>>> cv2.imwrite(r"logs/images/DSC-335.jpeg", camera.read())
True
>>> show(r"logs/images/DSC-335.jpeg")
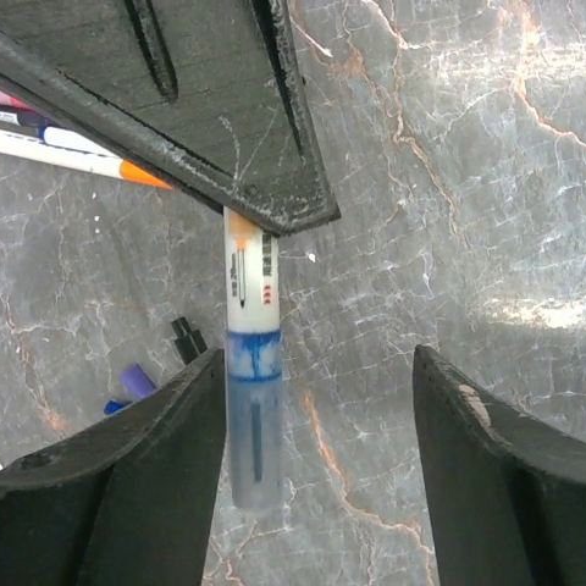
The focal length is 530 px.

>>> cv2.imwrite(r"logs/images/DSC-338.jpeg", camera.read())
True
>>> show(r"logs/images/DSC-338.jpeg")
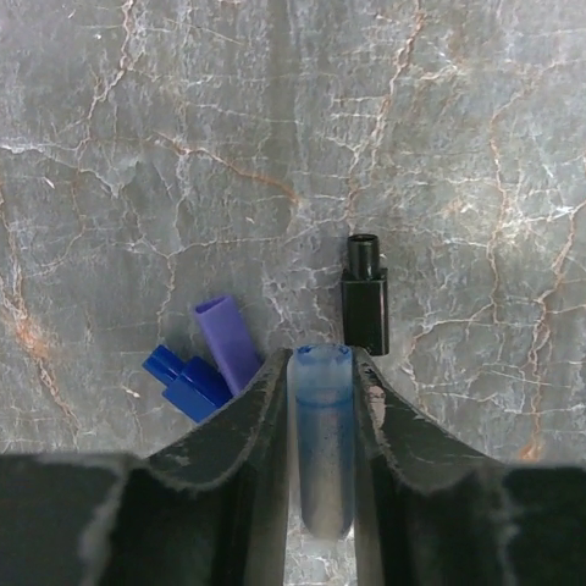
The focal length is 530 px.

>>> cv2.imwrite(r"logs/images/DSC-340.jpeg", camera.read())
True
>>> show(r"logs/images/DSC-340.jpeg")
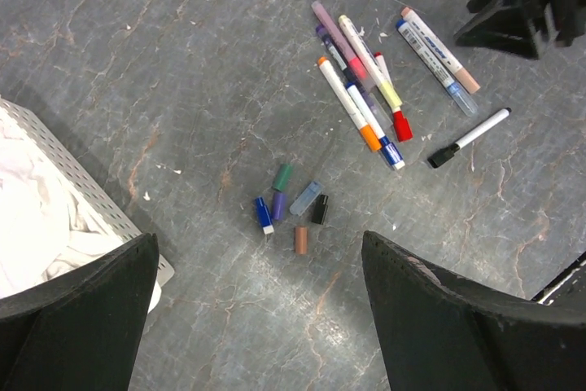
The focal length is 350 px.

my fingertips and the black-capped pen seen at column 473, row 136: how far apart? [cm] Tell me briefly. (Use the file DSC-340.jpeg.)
34.4 centimetres in a straight line.

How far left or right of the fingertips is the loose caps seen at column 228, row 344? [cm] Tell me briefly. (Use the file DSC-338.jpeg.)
Around 2.7 centimetres left.

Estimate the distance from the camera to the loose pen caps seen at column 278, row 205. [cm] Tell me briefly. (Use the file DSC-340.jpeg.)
Estimated at 39.6 centimetres.

